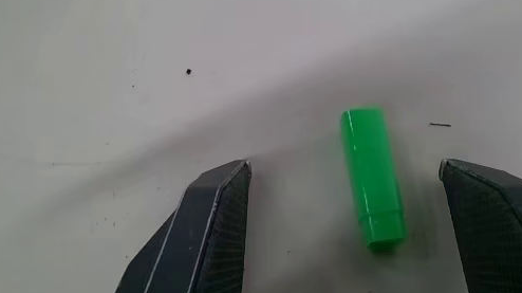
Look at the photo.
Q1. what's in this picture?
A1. a shiny green cylinder-shaped object lies on a scuffed whitish surface, with two dark gripper fingers coming in from the bottom of the view.

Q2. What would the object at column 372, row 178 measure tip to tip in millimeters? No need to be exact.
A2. 36 millimeters

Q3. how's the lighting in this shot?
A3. it's a bit dim and uneven, with soft shadows across the surface.

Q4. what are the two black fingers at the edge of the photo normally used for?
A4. they're used for gripping and picking things up.

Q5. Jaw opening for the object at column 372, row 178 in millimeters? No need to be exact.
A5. 11 millimeters

